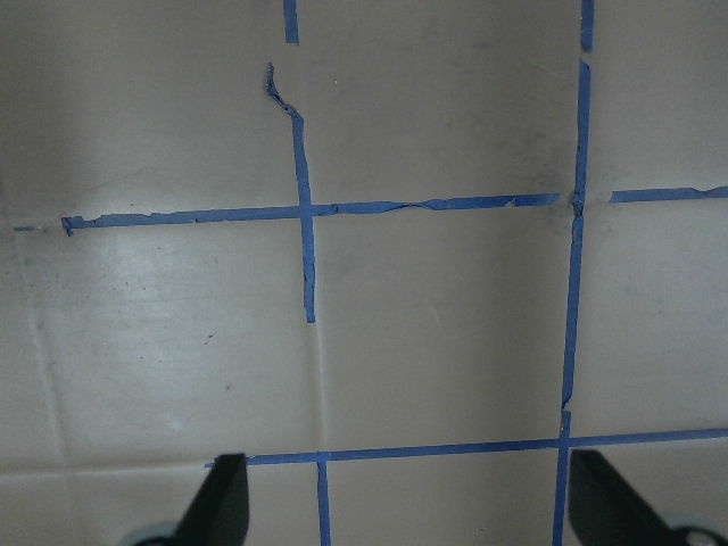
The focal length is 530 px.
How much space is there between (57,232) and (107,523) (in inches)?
11.55

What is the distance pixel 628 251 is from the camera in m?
0.47

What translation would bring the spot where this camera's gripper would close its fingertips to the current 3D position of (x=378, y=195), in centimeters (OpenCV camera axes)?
(-0.5, -12.4, 29.1)

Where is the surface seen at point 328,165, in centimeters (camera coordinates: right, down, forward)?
(-3.6, -8.8, 44.3)

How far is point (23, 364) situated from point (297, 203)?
0.29 metres

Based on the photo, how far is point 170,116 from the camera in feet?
1.41

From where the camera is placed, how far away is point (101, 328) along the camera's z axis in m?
0.47

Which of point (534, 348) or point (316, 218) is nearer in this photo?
point (316, 218)

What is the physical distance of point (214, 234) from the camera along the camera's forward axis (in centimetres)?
45.3

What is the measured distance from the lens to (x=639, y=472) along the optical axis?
52.6cm

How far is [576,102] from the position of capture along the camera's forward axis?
43.8 cm

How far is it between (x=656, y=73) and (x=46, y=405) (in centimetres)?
61.4

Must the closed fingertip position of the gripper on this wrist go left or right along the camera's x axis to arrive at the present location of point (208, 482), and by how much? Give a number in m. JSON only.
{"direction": "left", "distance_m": 0.050}

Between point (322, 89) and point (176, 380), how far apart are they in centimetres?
29.1

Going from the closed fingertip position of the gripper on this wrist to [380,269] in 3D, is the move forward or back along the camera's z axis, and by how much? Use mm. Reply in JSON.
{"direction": "forward", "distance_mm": 306}

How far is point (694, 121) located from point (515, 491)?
381 millimetres

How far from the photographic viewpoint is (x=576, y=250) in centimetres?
46.8

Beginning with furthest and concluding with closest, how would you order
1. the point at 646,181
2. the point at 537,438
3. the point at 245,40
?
the point at 537,438
the point at 646,181
the point at 245,40

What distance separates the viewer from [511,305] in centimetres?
47.8

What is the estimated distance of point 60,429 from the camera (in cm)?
49.3

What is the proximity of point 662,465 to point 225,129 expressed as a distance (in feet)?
1.72

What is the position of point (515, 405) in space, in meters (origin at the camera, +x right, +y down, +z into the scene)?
(0.139, 0.130, 0.503)

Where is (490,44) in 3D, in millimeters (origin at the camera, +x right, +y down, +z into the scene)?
(97, -181, 424)

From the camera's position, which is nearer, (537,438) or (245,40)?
(245,40)

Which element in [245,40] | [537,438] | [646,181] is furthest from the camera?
[537,438]

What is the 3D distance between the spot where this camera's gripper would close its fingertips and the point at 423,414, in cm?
35.3

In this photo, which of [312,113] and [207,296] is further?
[207,296]
